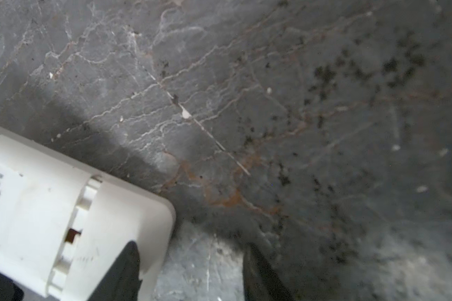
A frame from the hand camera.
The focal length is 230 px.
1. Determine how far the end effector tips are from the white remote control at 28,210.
I estimate 7.3cm.
